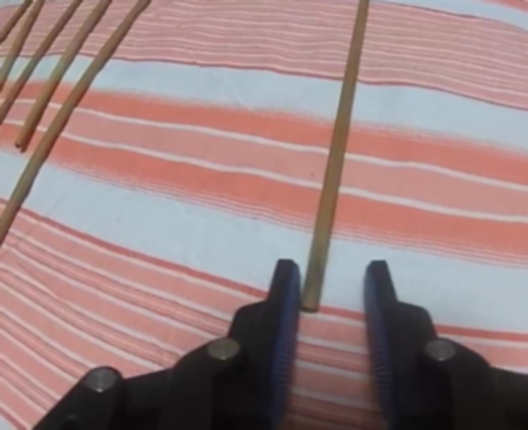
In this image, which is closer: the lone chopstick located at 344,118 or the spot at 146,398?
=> The spot at 146,398
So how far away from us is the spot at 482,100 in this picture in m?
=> Around 0.161 m
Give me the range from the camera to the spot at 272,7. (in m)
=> Around 0.226 m
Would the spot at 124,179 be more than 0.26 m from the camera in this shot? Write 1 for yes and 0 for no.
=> 0
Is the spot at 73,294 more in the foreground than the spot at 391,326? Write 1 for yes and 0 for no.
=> 0
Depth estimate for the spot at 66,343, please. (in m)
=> Around 0.127 m
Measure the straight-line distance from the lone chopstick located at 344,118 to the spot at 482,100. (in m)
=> Around 0.067 m
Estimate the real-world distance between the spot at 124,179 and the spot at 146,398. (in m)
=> Around 0.114 m
